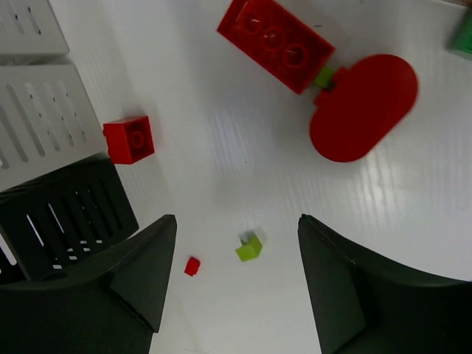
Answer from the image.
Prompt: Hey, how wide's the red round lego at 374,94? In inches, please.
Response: About 1.7 in.

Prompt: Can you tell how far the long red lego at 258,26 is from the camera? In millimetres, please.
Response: About 168 mm.

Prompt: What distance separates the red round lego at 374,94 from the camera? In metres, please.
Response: About 0.152 m.

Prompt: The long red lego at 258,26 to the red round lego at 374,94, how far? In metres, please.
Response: About 0.076 m.

